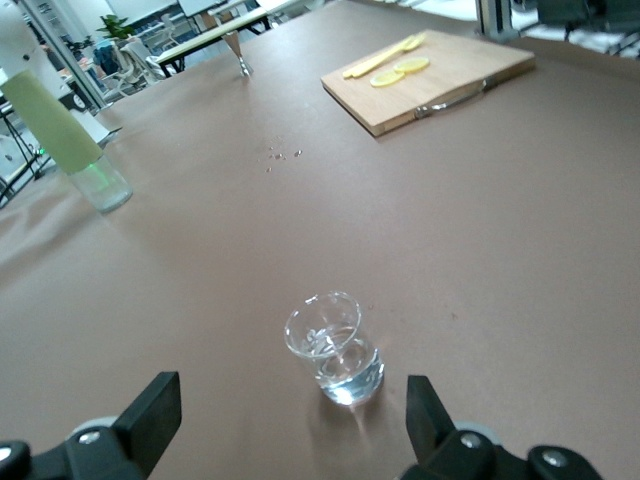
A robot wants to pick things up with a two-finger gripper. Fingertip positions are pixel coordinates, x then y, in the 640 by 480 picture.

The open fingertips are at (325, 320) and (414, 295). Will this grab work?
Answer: No

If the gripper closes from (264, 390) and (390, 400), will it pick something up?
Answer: No

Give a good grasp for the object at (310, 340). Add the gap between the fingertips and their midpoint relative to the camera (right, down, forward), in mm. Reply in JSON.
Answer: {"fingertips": [[283, 361], [379, 320]], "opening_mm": 75, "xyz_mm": [6, 71, 276]}

